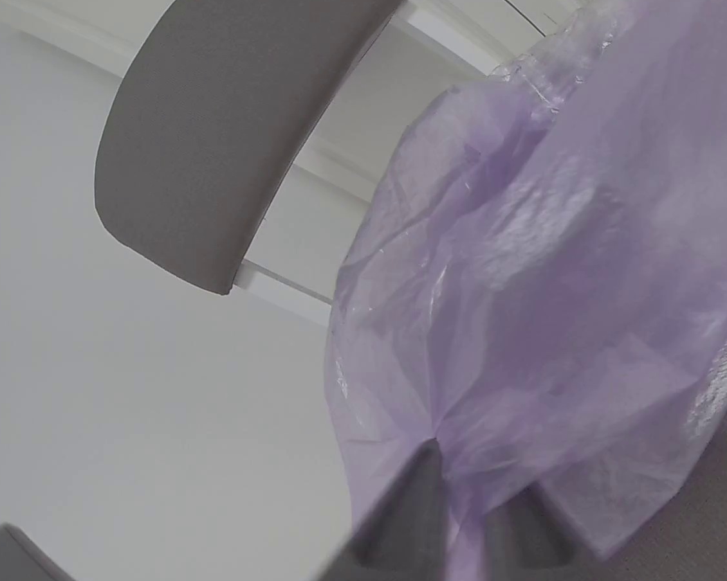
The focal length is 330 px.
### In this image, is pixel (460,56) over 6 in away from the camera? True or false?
True

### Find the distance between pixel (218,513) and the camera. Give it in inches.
Around 20.1 in.

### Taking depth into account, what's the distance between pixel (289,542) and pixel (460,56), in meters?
Roughly 0.748 m in a straight line.

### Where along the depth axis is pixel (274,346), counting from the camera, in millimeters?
645 mm.

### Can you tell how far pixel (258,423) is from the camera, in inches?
Somewhere near 22.3 in.

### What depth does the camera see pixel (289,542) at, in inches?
About 19.8 in from the camera.

